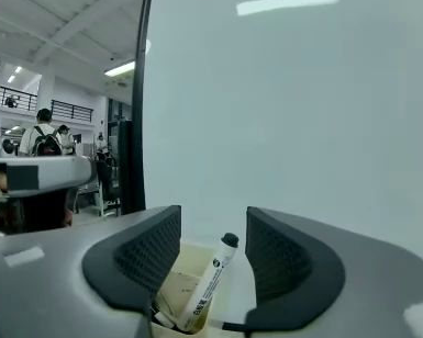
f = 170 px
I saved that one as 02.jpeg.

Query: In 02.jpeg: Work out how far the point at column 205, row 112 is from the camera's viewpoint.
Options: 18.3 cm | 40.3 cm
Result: 18.3 cm
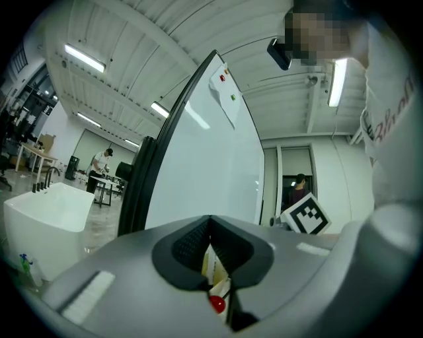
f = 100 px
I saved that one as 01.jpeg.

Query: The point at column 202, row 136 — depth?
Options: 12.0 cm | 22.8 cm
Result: 22.8 cm
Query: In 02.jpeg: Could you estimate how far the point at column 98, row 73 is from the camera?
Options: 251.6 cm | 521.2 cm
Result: 251.6 cm
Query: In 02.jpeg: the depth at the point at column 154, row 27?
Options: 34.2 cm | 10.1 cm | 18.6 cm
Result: 18.6 cm
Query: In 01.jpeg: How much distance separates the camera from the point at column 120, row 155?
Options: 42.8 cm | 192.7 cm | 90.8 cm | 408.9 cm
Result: 408.9 cm
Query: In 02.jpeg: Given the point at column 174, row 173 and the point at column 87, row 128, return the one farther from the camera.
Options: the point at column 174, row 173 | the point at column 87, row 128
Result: the point at column 87, row 128
